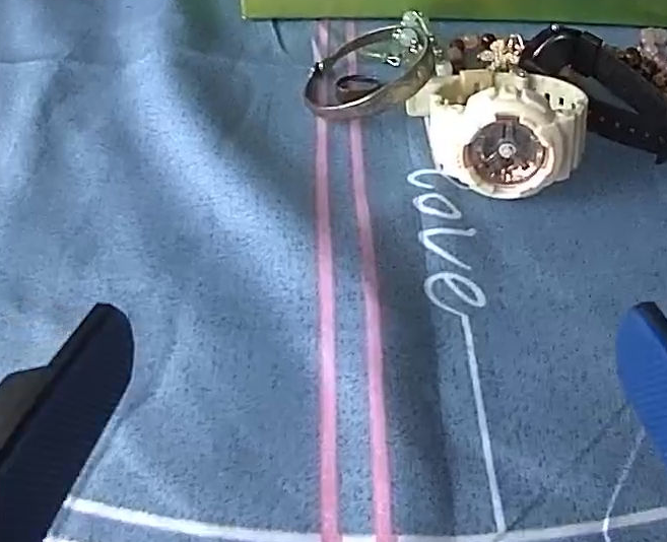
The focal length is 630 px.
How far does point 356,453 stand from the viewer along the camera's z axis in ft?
0.560

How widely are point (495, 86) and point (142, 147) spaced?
5.80 inches

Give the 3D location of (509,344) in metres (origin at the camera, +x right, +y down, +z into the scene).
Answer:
(0.054, 0.024, 0.191)

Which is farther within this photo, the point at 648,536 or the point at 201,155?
the point at 201,155

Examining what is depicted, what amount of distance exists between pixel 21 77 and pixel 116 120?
2.94 inches

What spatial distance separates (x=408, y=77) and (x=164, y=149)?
108 mm

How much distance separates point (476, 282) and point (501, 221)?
0.099 feet

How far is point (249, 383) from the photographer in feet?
0.605

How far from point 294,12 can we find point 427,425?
22.8cm

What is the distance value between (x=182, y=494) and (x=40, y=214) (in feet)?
0.417

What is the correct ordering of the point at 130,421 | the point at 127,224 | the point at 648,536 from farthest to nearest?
1. the point at 127,224
2. the point at 130,421
3. the point at 648,536

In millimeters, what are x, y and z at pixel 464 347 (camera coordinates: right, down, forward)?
(40, 25, 191)

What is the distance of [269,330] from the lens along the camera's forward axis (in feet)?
0.642

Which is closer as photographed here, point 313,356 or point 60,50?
point 313,356

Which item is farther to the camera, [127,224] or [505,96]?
[127,224]

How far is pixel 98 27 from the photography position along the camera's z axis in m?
0.314

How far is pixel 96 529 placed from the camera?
0.511ft

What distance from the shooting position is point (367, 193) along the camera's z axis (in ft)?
0.761

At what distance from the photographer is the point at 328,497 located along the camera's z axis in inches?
6.45

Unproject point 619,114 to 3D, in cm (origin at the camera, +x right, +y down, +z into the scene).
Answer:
(12.1, -6.3, 23.9)

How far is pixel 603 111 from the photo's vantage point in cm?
24.0

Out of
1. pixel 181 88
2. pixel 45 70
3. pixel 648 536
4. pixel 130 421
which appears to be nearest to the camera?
pixel 648 536

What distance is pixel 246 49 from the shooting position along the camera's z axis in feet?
0.973
